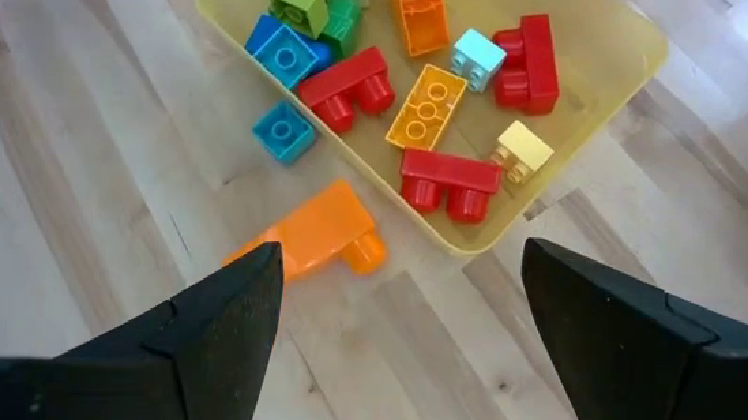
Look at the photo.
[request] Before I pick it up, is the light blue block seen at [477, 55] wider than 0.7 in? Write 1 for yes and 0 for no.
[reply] 1
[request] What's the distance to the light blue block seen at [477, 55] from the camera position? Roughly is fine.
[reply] Roughly 30 cm
